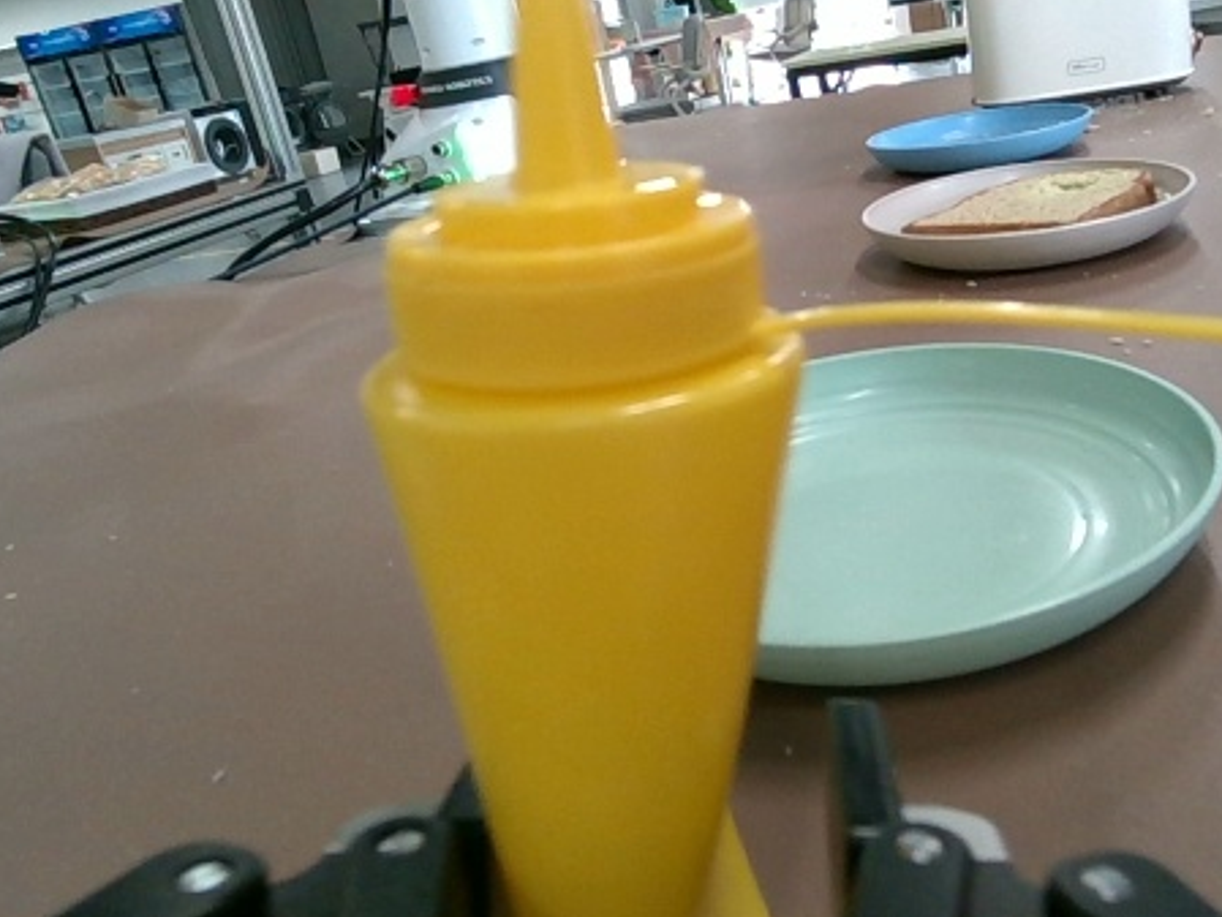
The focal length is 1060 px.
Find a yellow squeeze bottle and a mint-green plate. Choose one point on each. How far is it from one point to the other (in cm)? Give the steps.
Yellow squeeze bottle: at (583, 390), depth ≈ 8.0 cm
Mint-green plate: at (989, 493), depth ≈ 34.0 cm
Gap across the image ≈ 9.4 cm
Depth gap = 34.0 − 8.0 = 26.0 cm
Distance = √(gap across the image² + depth gap²) = √(9.4² + 26.0²) = 27.6 cm
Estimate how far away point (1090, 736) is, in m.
0.236
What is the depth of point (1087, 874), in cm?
10.7
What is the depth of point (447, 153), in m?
1.061
